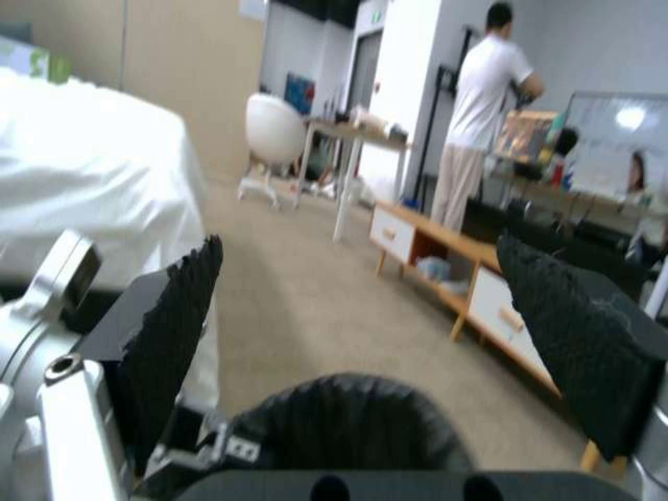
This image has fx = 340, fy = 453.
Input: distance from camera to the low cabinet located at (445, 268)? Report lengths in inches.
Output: 77.8 inches
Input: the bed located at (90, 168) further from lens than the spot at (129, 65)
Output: nope
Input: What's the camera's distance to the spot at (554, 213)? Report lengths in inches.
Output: 109.3 inches
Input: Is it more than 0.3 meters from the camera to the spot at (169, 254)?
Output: yep
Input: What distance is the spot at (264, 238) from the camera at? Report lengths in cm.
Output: 247.0 centimeters
